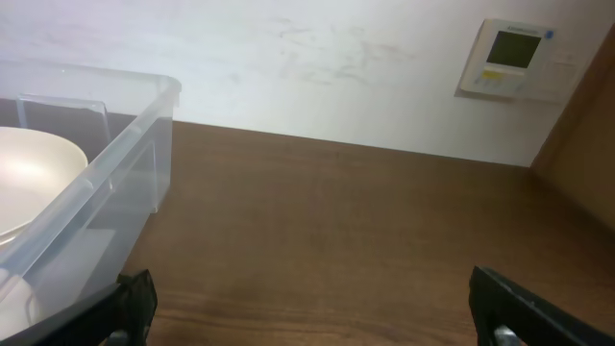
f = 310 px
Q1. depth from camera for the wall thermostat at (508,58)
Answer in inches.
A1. around 22 inches

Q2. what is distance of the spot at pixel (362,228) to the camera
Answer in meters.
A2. around 0.40 meters

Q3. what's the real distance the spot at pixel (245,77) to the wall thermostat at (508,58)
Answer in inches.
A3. around 18 inches

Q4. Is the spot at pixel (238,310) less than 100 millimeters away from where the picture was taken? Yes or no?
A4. no

